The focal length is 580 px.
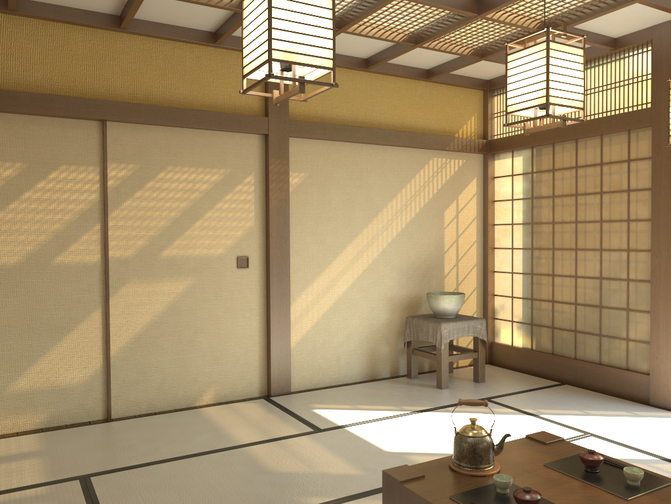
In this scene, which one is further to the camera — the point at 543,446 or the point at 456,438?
the point at 543,446

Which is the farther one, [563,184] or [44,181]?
[563,184]

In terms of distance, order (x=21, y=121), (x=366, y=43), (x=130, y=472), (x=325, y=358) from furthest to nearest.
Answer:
(x=325, y=358)
(x=366, y=43)
(x=21, y=121)
(x=130, y=472)

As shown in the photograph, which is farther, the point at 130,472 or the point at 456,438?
the point at 130,472

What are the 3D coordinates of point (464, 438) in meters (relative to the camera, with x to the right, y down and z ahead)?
(0.56, 0.80, 2.50)

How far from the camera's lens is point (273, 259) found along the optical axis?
493 centimetres

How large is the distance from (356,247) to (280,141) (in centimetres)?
121

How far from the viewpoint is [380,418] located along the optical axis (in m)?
4.33

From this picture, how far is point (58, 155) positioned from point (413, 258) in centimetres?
327

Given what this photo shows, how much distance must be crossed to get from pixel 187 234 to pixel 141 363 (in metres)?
1.06

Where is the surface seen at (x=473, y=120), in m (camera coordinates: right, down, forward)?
(1.45, -1.38, 6.11)

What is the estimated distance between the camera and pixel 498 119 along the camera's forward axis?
241 inches

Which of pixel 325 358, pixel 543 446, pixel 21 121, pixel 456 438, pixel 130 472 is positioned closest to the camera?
pixel 456 438

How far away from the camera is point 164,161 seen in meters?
4.54

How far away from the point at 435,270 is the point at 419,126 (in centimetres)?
145

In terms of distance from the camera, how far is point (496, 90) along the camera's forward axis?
6.14 m

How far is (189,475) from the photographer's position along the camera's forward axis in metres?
3.31

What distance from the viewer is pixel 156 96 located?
450cm

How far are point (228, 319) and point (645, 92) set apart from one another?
12.7ft

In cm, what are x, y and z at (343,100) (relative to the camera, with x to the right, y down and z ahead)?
(7, -138, 533)

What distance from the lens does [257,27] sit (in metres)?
1.75

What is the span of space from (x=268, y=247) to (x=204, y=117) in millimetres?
1174

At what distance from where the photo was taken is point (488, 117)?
20.1ft
